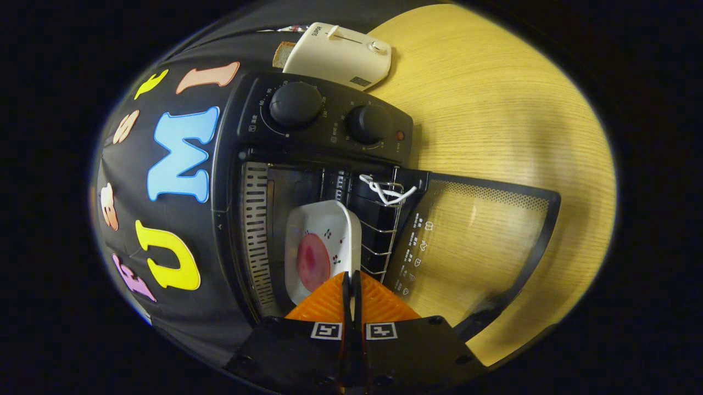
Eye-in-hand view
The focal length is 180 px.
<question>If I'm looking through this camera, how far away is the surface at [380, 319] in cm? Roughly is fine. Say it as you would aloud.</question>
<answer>eight centimetres</answer>
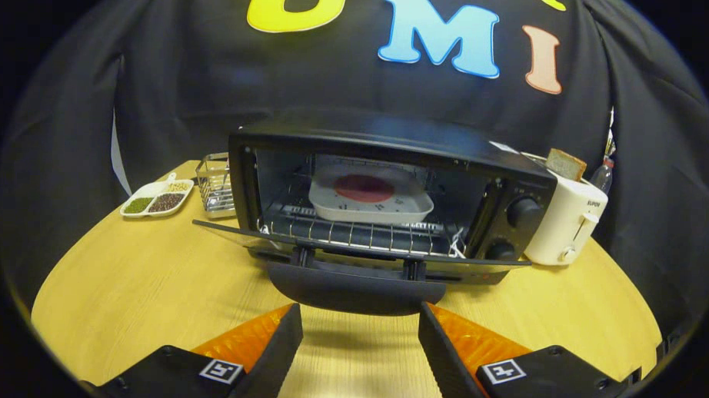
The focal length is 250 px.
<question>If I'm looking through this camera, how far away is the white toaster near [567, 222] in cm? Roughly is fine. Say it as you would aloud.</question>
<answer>twenty-six centimetres</answer>
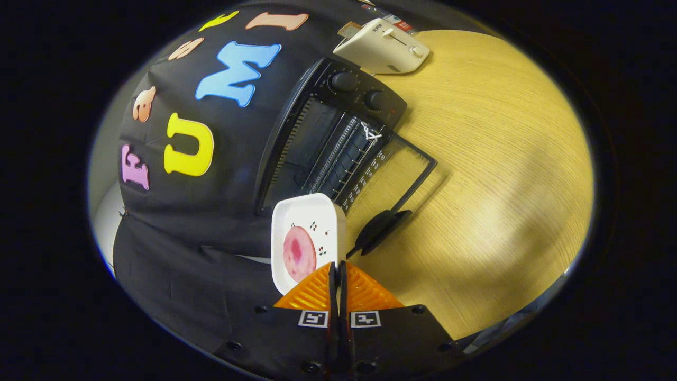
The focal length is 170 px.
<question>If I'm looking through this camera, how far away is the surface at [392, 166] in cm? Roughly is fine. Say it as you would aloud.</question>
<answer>twenty-eight centimetres</answer>
